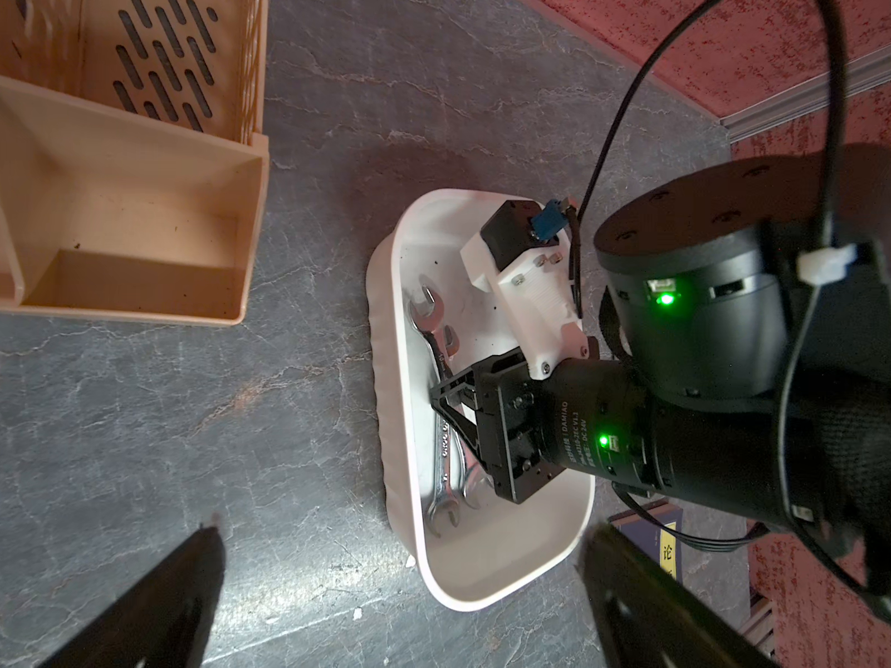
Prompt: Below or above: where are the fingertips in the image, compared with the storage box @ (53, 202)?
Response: below

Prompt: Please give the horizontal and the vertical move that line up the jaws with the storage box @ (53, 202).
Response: 16.0 cm left; 6.0 cm up

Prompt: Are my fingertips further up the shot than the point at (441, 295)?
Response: no

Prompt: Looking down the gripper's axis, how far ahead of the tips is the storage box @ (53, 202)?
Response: about 11.5 cm

